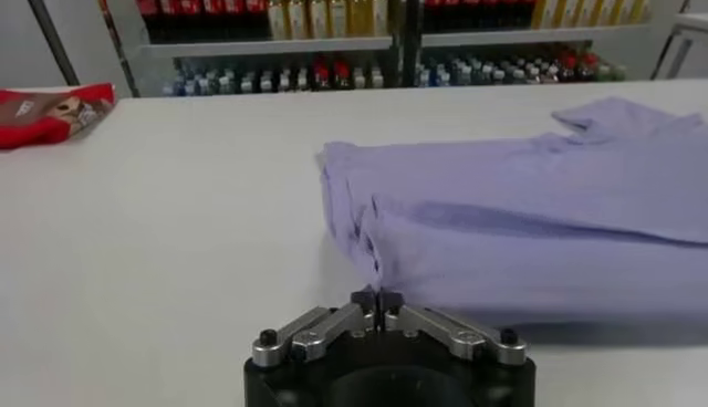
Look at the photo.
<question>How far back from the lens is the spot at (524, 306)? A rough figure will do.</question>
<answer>Looks like 263 mm.</answer>
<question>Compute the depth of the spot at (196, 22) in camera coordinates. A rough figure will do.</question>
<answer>It's roughly 1264 mm from the lens.</answer>
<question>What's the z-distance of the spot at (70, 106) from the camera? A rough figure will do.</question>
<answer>530 mm.</answer>
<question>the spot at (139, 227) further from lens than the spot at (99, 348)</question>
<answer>yes</answer>
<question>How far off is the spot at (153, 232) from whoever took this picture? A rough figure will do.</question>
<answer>348 mm.</answer>
